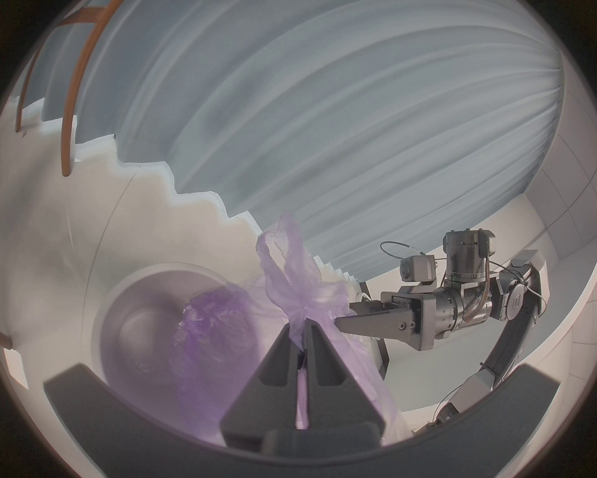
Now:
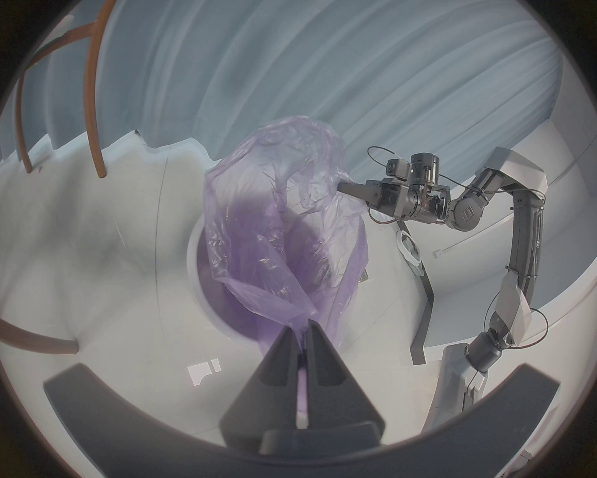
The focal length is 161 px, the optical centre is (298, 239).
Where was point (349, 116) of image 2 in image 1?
[326, 182]
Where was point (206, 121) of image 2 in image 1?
[181, 151]
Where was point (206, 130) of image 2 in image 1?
[179, 160]
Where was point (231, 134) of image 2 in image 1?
[202, 173]
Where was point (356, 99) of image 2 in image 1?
[336, 167]
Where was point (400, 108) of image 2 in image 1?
[378, 182]
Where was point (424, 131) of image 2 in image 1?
[397, 206]
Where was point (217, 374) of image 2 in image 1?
hidden
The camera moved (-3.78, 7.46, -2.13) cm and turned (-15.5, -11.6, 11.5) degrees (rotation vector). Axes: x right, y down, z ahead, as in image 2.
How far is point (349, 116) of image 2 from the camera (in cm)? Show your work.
Same point in image 1: (326, 182)
Lens distortion: too large to triangulate
Depth ~ 48.2 cm
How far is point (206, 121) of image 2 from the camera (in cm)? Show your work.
Same point in image 1: (181, 151)
Lens distortion: too large to triangulate
Depth ~ 38.3 cm
